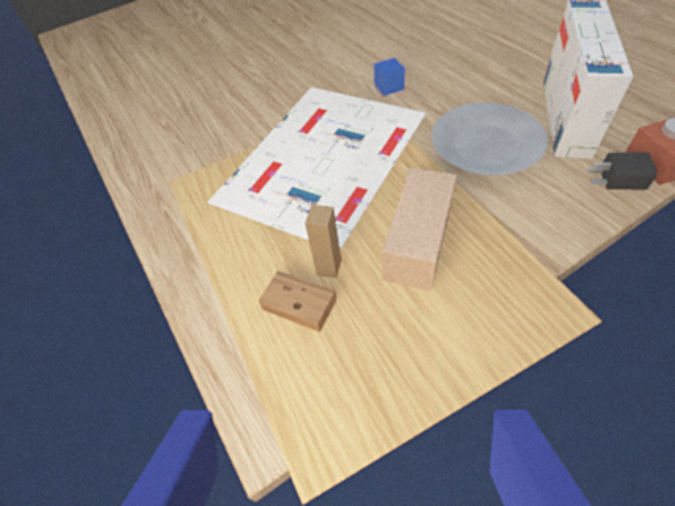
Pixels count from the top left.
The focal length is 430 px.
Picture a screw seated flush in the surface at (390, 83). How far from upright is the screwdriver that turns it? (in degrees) 90°
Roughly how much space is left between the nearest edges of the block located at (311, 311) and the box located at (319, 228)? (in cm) 2 cm
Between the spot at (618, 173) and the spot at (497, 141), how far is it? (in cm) 16 cm
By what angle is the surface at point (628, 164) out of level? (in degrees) 1°
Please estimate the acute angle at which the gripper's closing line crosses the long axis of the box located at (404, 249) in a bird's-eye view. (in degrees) 72°
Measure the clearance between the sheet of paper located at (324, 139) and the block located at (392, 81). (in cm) 2 cm
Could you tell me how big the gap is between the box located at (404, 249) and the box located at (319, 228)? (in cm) 5 cm
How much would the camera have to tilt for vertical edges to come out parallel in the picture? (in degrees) 53°
